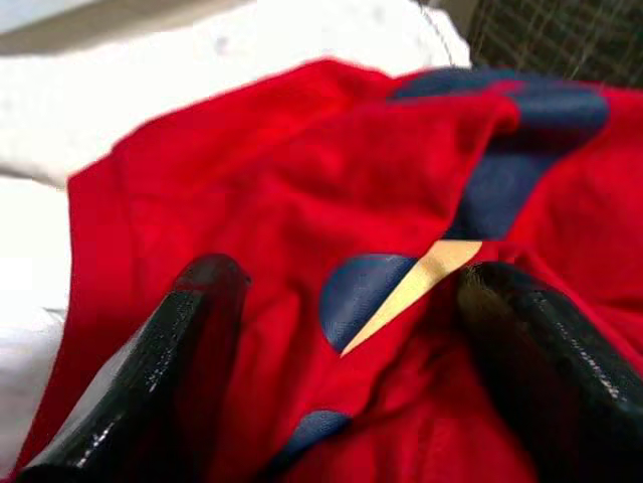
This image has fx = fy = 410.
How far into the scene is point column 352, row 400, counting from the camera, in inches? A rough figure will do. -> That's 3 inches.
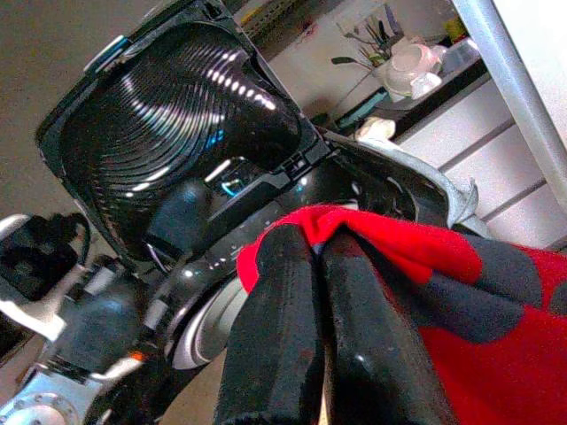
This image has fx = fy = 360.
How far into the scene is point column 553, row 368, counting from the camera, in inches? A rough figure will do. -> That's 3 inches.
